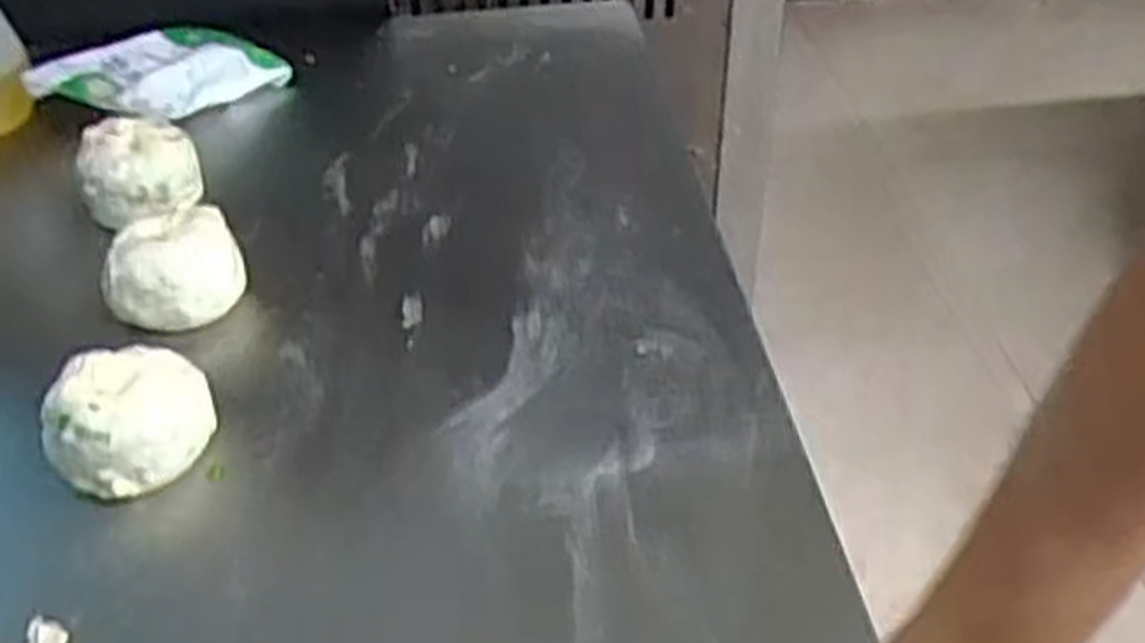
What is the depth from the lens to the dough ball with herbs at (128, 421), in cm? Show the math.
Edge pixels: (40, 421), (217, 421)
Physical size across the view ≈ 9.4 cm
Size in pixels = 217 - 40 = 177 px
Focal length ≈ 1200 px
Distance = focal length · physical size / size in pixels = 1200 · 9.4 / 177 = 63.7 cm
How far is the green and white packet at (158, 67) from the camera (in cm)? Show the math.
Edge pixels: (22, 76), (293, 69)
Physical size across the view ≈ 21.0 cm
Size in pixels = √((293 - 22)² + (76 - 69)²) = 271 px
Distance = focal length · physical size / size in pixels = 1200 · 21.0 / 271 = 93.0 cm
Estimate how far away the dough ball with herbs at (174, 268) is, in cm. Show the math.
Edge pixels: (100, 276), (248, 276)
Physical size across the view ≈ 9.0 cm
Size in pixels = 248 - 100 = 148 px
Distance = focal length · physical size / size in pixels = 1200 · 9.0 / 148 = 73.0 cm
